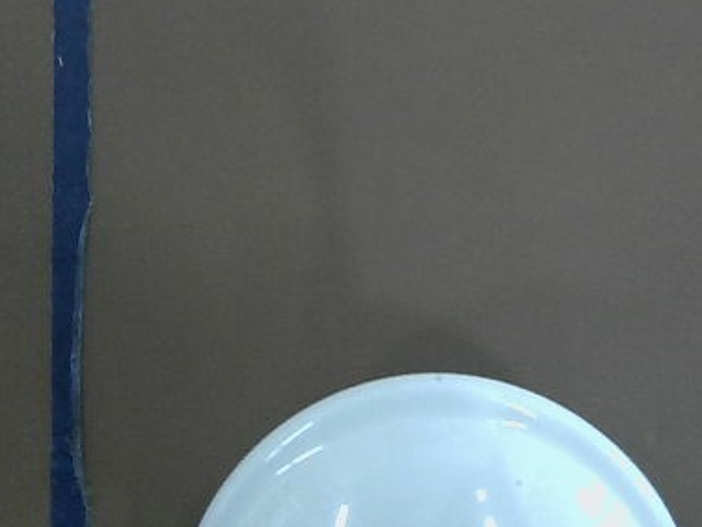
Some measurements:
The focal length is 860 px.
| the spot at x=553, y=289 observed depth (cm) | 20.9 |
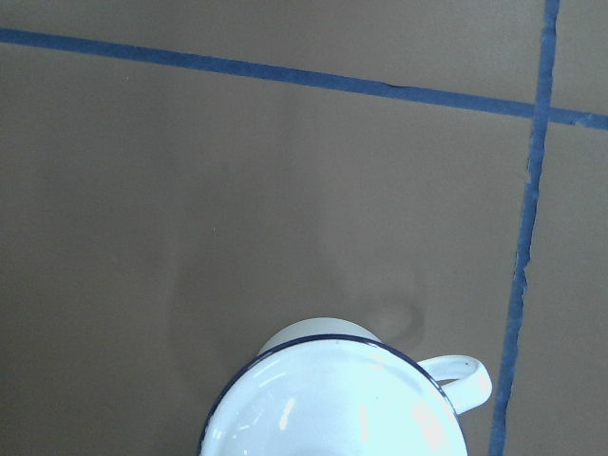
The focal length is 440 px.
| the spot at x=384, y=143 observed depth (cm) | 28.4 |
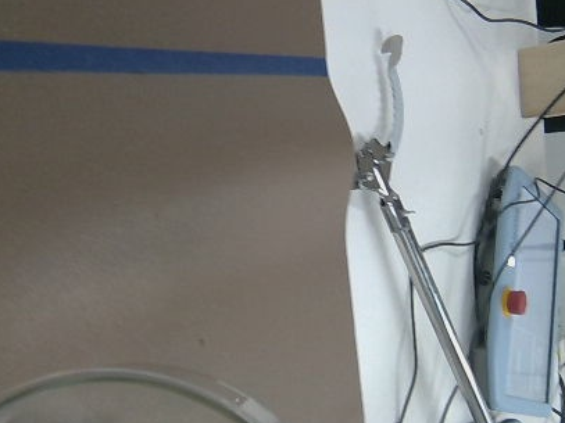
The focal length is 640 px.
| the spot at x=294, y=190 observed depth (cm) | 32.8 |
